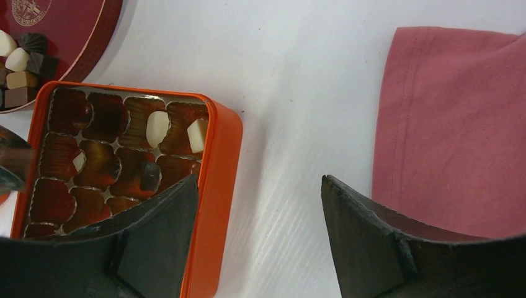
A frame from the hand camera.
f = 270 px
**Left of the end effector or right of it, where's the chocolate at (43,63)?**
Left.

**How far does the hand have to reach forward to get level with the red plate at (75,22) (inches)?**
9 in.

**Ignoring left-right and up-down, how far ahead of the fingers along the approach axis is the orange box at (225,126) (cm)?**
6 cm.

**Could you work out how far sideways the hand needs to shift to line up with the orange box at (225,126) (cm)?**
3 cm left.

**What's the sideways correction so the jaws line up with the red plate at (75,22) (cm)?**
22 cm left.

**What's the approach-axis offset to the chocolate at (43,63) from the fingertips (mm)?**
185 mm.

